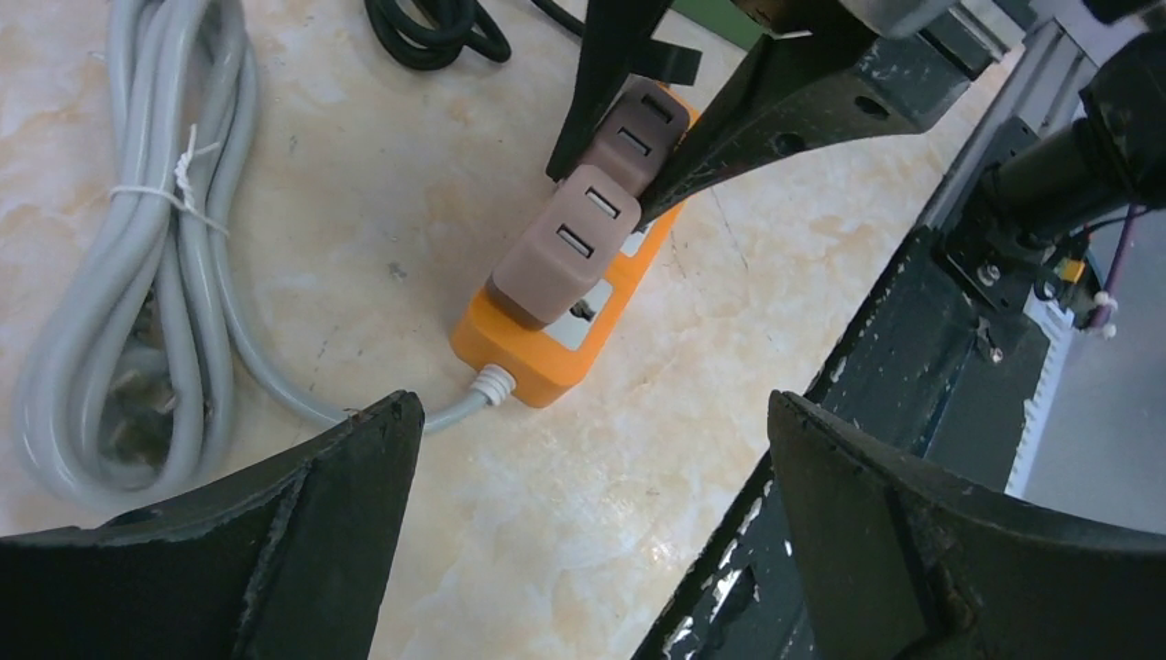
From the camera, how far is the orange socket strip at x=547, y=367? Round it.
0.21 meters.
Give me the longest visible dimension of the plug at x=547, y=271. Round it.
0.06 meters.
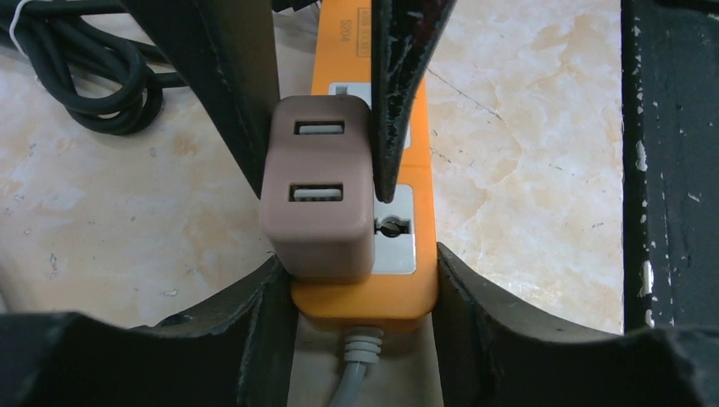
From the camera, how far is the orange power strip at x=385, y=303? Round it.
0.11 meters.
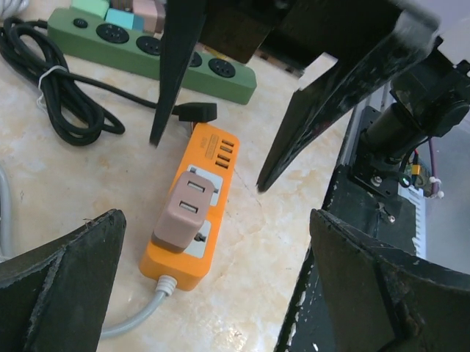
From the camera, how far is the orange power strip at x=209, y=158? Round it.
0.30 meters.
